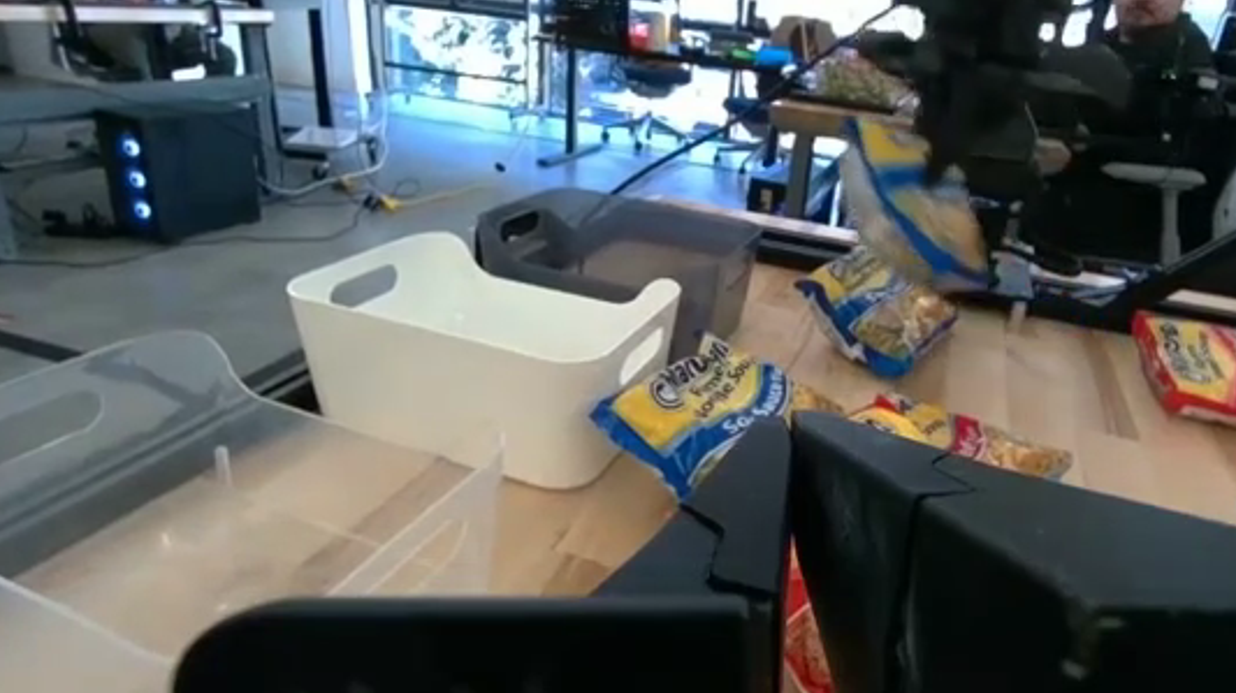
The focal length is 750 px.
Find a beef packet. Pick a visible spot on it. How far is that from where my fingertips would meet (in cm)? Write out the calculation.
Where the fingertips would meet: at (786, 450), depth ≈ 11.0 cm
Beef packet: at (882, 318), depth ≈ 58.4 cm
Forward = object depth - fingertip depth = 58.4 - 11.0 = 47.4 cm
Right of the fingertips ≈ 11.9 cm
Down from the fingertips ≈ -2.0 cm
Distance = √(forward² + right² + down²) = √(47.4² + 11.9² + (-2.0)²) = 48.9 cm
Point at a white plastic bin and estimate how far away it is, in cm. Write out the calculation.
Pixel: (455, 353)
Opposite edges: (296, 318), (621, 386)
Size in pixels = √((621 - 296)² + (386 - 318)²) = 332 px
Actual size ≈ 18.5 cm
Depth = focal length · actual size / size in pixels = 750 · 18.5 / 332 = 41.8 cm
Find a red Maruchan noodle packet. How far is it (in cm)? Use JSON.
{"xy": [1223, 376], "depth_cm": 56.4}
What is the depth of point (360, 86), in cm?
430.8
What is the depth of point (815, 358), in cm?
59.7
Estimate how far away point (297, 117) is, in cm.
391.1
